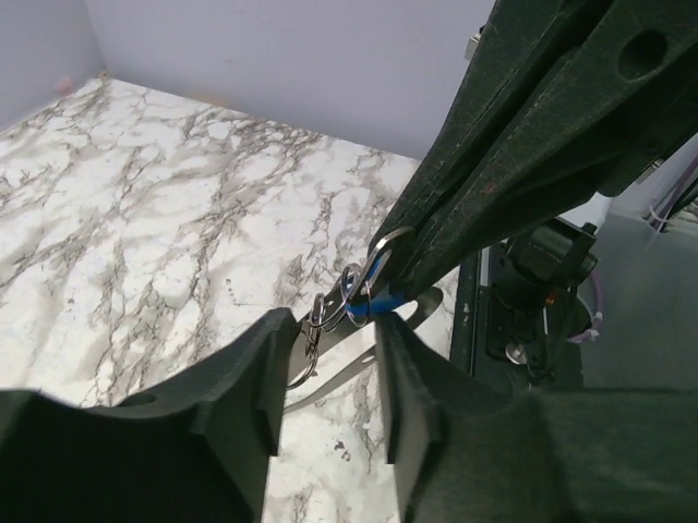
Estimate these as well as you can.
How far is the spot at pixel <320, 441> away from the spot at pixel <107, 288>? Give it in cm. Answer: Around 29.5 cm.
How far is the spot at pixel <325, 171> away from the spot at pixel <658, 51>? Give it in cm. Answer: Around 61.9 cm.
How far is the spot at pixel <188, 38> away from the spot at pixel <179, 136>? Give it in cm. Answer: Around 18.6 cm.
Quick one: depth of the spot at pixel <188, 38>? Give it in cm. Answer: Around 73.3 cm.
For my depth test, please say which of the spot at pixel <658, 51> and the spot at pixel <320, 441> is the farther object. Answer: The spot at pixel <320, 441>.
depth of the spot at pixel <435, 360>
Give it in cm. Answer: Around 9.8 cm.
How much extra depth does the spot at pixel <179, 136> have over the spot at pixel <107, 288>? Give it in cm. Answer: Around 21.5 cm.
